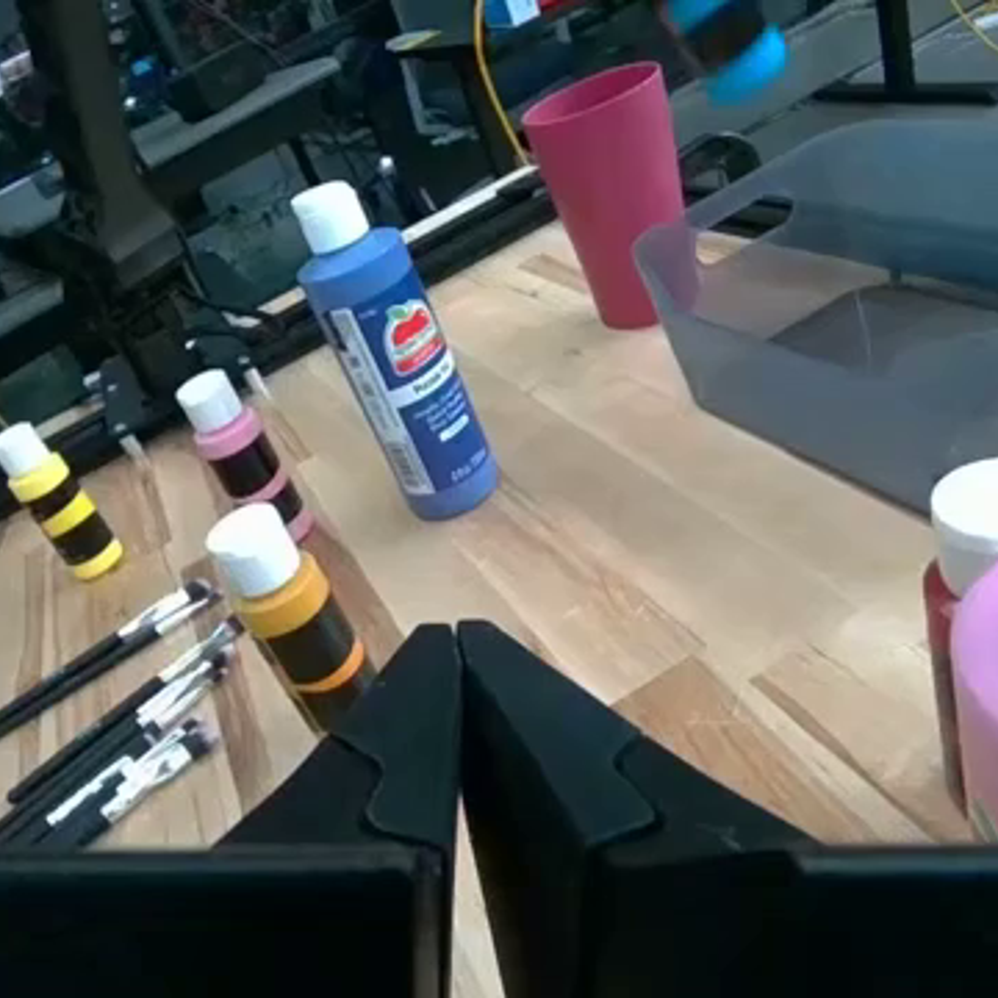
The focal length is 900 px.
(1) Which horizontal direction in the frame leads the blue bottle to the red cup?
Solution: right
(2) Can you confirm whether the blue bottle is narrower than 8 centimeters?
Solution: yes
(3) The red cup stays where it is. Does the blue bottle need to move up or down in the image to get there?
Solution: up
